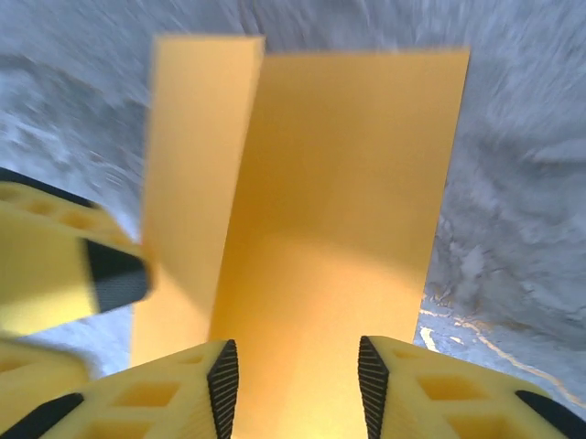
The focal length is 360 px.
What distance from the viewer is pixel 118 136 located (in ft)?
0.610

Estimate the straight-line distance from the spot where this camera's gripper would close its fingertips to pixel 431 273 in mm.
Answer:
49

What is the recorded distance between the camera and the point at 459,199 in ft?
0.344

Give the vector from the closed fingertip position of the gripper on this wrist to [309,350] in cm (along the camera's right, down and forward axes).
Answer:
(0.5, 1.6, 4.6)

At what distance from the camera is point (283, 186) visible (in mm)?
136

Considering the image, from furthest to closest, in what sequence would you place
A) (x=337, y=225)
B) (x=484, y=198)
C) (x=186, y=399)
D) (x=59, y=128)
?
(x=59, y=128)
(x=337, y=225)
(x=484, y=198)
(x=186, y=399)

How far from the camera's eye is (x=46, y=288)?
11.6cm

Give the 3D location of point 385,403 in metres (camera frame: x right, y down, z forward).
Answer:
(0.018, 0.036, 0.070)

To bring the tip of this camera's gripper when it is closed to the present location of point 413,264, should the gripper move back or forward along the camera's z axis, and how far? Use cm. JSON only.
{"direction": "forward", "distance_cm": 2.1}

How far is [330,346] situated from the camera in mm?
134

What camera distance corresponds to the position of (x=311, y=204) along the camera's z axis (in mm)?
130

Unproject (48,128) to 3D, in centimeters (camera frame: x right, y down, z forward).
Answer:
(-15.5, -5.8, 22.3)

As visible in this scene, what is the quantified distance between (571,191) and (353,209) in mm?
60

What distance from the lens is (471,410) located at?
58mm

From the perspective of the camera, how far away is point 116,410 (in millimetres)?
59

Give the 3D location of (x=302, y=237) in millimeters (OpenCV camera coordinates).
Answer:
(3, 7, 134)

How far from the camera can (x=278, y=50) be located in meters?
0.130

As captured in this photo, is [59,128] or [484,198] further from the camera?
[59,128]

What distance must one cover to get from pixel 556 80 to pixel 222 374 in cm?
10.8

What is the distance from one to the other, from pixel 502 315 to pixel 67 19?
0.251 metres

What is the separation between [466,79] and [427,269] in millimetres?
57

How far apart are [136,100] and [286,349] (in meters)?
0.137

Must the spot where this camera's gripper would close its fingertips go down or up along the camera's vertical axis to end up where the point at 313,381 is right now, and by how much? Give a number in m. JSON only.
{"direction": "down", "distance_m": 0.028}

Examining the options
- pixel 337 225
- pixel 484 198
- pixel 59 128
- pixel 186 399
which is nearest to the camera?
pixel 186 399

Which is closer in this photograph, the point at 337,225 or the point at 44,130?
the point at 337,225

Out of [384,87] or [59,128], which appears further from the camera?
[59,128]
